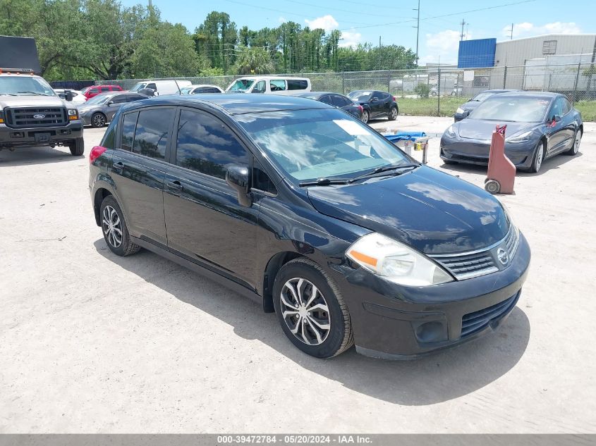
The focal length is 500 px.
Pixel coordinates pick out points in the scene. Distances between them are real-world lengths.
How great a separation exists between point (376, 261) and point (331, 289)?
0.36 meters

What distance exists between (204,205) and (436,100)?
2930 cm

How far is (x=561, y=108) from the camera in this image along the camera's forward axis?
35.3 ft

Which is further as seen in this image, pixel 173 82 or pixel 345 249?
pixel 173 82

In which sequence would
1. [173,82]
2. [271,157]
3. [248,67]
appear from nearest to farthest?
[271,157]
[173,82]
[248,67]

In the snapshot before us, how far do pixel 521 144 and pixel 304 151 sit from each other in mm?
6842

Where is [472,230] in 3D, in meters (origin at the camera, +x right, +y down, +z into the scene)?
(1.16, 0.05, 3.32)

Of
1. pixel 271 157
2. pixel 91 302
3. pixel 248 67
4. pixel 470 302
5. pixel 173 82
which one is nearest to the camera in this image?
pixel 470 302

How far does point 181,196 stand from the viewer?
4371mm

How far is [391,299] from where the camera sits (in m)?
2.98

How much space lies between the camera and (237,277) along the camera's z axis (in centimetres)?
398

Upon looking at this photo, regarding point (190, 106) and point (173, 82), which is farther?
point (173, 82)

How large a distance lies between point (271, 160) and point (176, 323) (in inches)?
61.5

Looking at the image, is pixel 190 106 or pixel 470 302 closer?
pixel 470 302

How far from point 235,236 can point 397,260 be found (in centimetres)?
138

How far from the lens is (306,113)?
4.50 metres

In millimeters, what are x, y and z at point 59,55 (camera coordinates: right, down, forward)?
(-21458, -15110, 44938)

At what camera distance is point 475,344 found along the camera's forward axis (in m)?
3.65

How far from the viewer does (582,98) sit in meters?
25.0

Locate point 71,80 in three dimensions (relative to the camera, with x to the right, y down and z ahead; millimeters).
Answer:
(-21498, -13529, 47406)

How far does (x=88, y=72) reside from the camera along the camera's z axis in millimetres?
55344

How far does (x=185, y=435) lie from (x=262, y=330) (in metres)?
1.24

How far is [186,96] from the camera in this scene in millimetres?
4805
